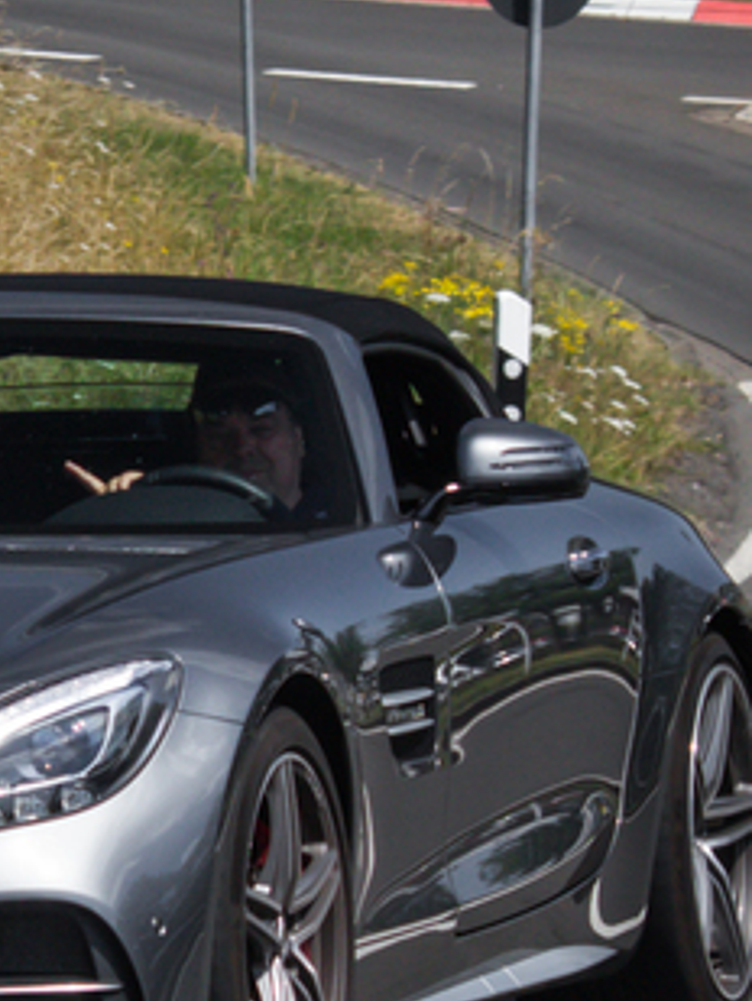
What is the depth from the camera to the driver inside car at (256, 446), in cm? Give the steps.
Opposite edges: (191, 400), (304, 466)
Real size across the line of sight ≈ 24.4 cm
Size in the image = √((304 - 191)² + (466 - 400)²) = 131 px
Focal length ≈ 7010 px
Distance from the camera = focal length × real size / size in the image = 7010 × 24.4 / 131 = 1305.7 cm
